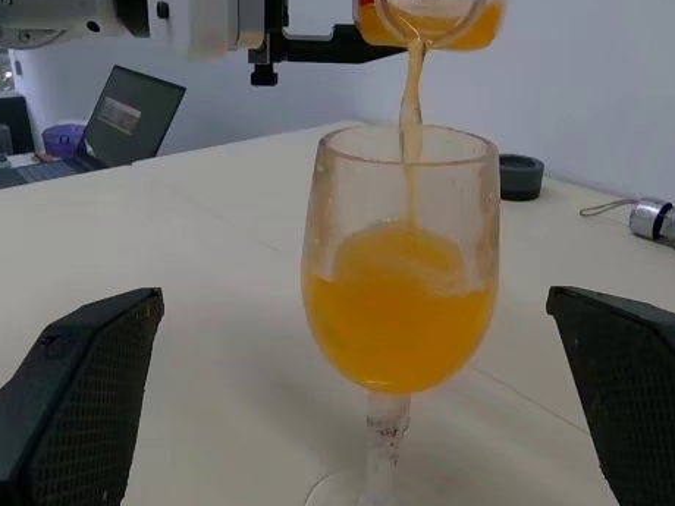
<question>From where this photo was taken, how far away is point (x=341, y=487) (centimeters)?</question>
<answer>Approximately 28.9 cm</answer>
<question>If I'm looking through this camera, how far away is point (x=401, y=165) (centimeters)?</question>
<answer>Approximately 17.0 cm</answer>
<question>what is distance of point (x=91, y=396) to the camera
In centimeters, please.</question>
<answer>Approximately 6.9 cm</answer>
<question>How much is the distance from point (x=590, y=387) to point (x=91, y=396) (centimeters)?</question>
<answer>Approximately 7.4 cm</answer>
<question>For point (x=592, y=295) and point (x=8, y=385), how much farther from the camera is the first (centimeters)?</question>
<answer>Approximately 3.2 cm</answer>
